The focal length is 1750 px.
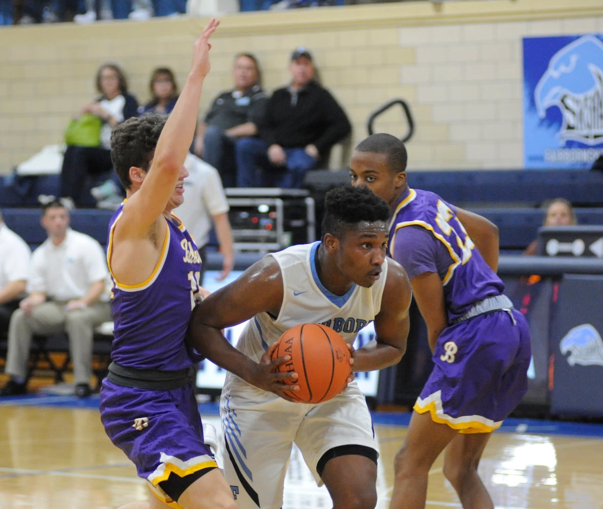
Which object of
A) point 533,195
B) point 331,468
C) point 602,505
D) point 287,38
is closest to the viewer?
point 331,468

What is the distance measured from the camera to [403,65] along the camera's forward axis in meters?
21.2

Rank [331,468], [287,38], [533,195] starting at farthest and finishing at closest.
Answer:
[287,38], [533,195], [331,468]

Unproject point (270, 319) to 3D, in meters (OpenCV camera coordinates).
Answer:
(-0.12, 0.24, 6.55)

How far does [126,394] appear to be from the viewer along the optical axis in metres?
6.01

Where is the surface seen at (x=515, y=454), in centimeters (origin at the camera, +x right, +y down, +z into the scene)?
(140, 131, 1145)

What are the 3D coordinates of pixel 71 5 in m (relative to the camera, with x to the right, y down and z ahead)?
(-3.28, -3.55, 24.97)

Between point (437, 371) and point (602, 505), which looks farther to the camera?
point (602, 505)

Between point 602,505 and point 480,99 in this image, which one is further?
point 480,99

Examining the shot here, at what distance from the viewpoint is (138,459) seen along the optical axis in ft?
19.4

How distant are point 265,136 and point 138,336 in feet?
46.7

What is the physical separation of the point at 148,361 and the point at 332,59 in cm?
1600

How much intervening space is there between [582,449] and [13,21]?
51.1 feet

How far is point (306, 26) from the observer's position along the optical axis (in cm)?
2183

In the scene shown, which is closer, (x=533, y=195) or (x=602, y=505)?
(x=602, y=505)

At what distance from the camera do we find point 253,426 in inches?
258

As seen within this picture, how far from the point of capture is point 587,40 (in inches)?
768

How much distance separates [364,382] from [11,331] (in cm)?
386

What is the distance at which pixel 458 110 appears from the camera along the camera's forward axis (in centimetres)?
2087

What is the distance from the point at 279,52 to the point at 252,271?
16.1m

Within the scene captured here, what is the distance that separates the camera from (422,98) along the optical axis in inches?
832

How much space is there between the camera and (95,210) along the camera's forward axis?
20250mm

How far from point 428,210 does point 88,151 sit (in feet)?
46.0
